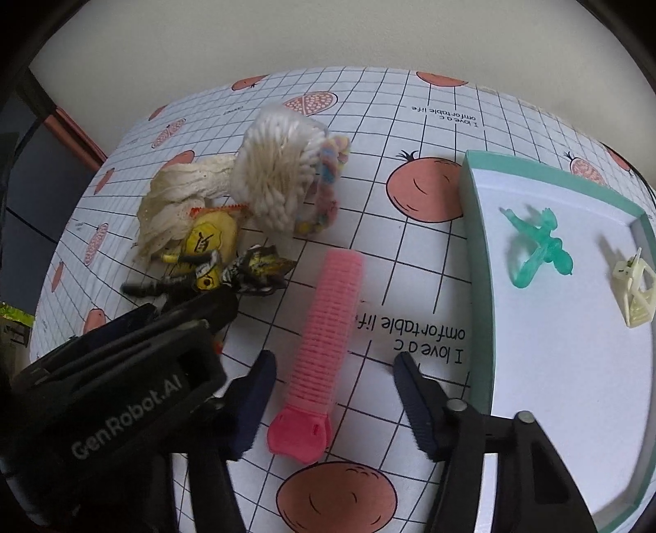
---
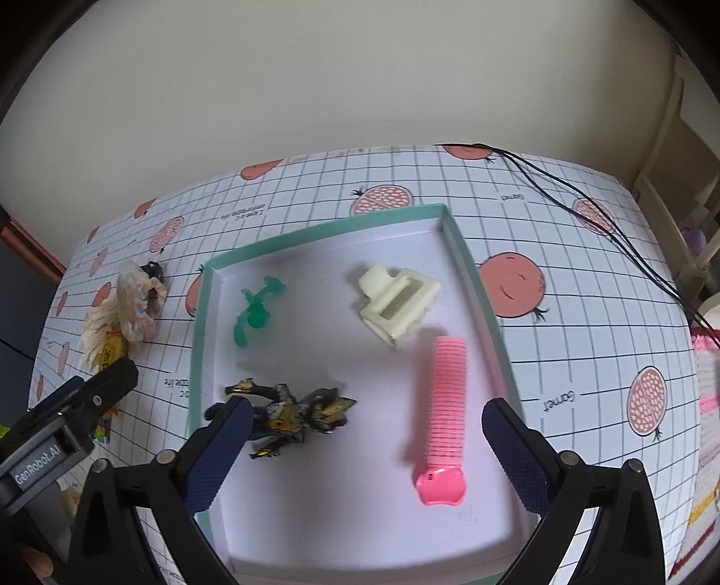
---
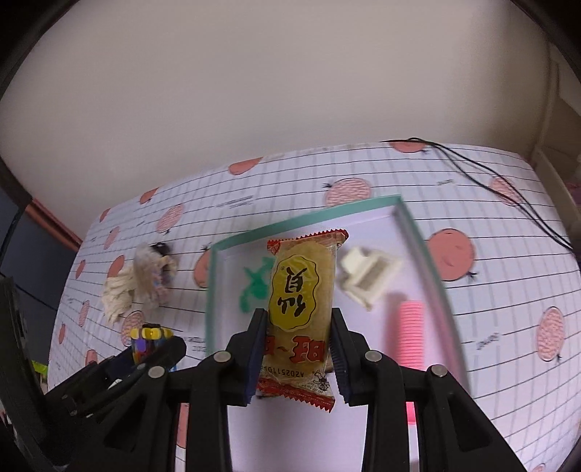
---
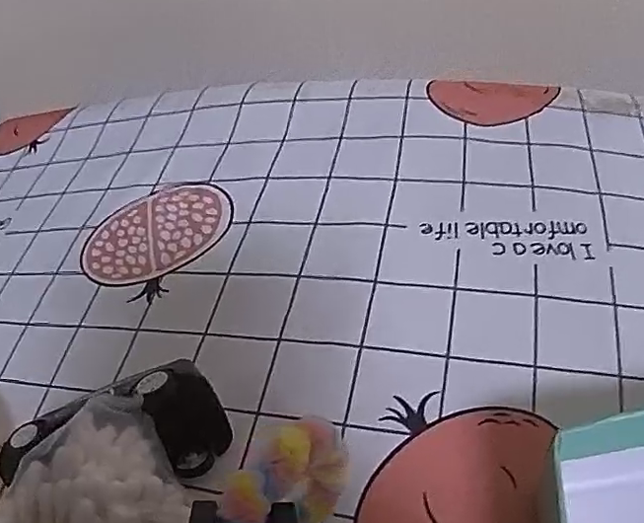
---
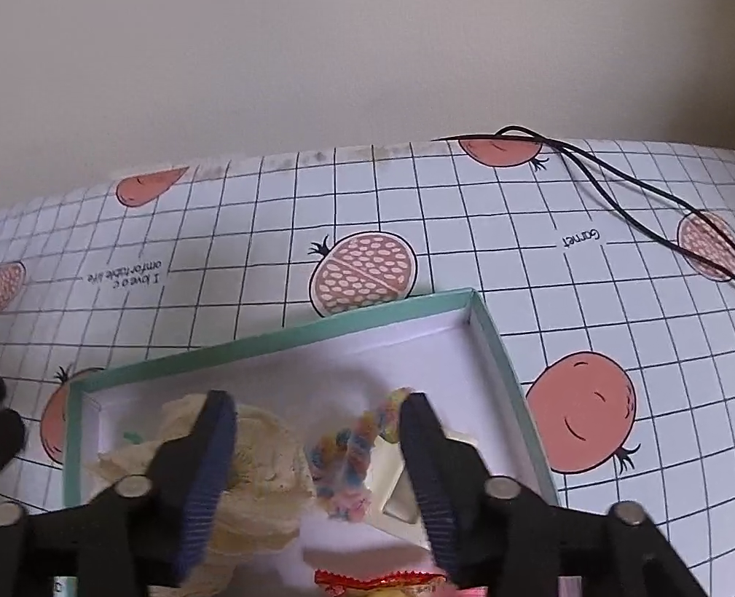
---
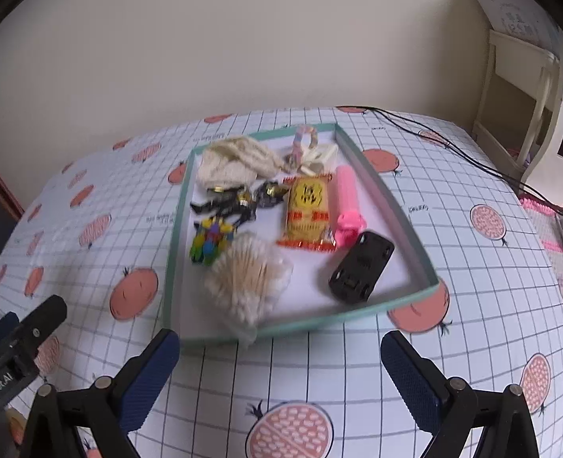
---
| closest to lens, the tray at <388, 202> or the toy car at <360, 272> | toy car |
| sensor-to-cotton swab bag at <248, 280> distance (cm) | 17.6 |
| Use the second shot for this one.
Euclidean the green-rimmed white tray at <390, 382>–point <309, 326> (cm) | 7.9 |
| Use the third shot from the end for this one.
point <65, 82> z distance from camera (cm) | 40.5 |
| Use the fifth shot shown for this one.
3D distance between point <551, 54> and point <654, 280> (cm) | 21.1 |
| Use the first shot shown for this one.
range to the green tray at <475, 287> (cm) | 12.5 |
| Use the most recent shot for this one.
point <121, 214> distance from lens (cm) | 32.5 |
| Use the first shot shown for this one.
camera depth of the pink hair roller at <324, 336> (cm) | 11.6 |
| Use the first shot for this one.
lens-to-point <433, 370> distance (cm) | 12.3 |
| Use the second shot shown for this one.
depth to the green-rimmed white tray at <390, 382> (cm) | 19.2 |
